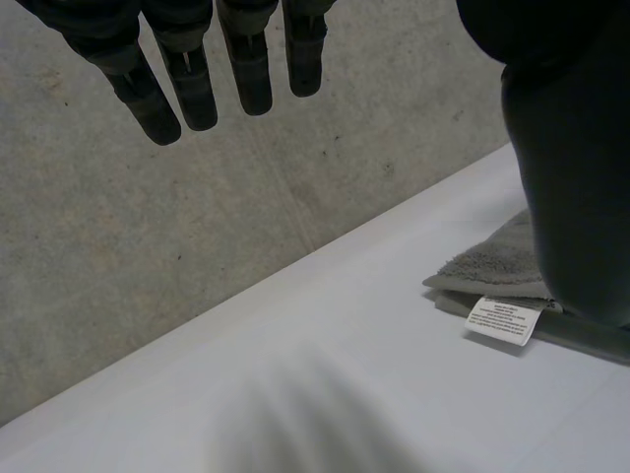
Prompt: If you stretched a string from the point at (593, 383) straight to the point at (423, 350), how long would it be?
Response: About 12.3 cm.

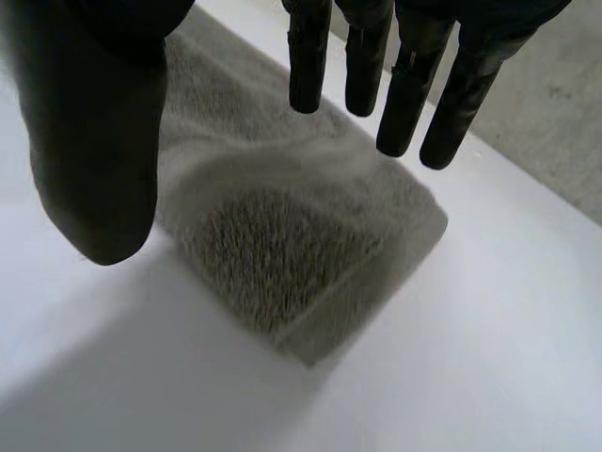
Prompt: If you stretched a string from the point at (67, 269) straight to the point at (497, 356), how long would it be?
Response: About 33.1 cm.

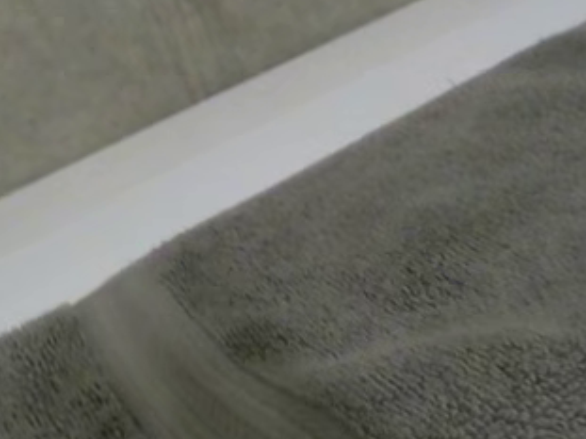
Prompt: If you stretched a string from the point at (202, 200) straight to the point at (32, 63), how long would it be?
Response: About 23.5 cm.

